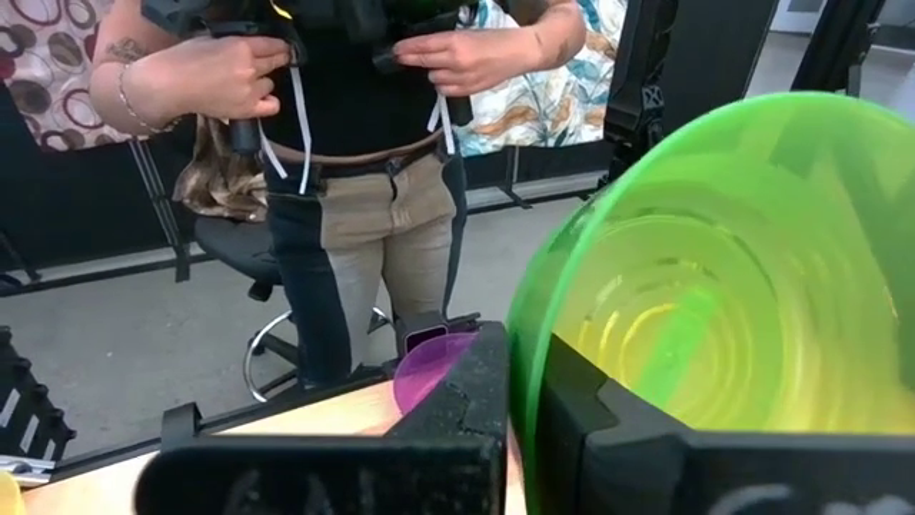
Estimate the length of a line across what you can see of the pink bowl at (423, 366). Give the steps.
Real size ≈ 8.4 cm
Edges: (394, 399), (455, 334)
Size in pixels = √((455 − 394)² + (399 − 334)²) = 89 px
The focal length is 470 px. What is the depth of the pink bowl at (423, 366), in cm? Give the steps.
Distance = focal length × real size ÷ size in pixels = 470 × 8.4 ÷ 89 = 44.4 cm
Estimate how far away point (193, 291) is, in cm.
175.7
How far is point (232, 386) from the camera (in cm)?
137.5
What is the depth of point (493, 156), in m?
2.25
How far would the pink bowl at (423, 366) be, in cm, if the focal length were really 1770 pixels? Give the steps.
Distance = focal length × real size ÷ size in pixels = 1770 × 8.4 ÷ 89 = 167.1 cm
